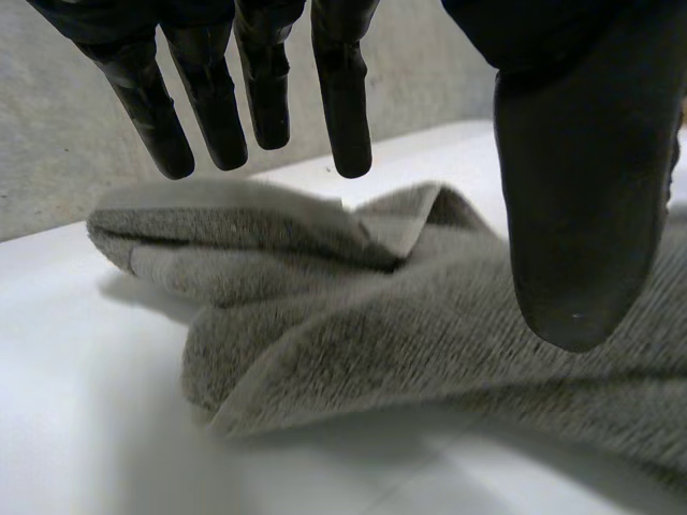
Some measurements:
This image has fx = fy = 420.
Tell me the distance from the camera to the spot at [23, 89].

About 46.1 cm.

Could you estimate how far the spot at [294, 105] is from the camera?

About 65.7 cm.

The spot at [381, 83] and the spot at [30, 190]: which of them is farther from the lens?

The spot at [381, 83].

How much distance lies between the spot at [381, 83] and the spot at [38, 232], point to point?

About 57.2 cm.

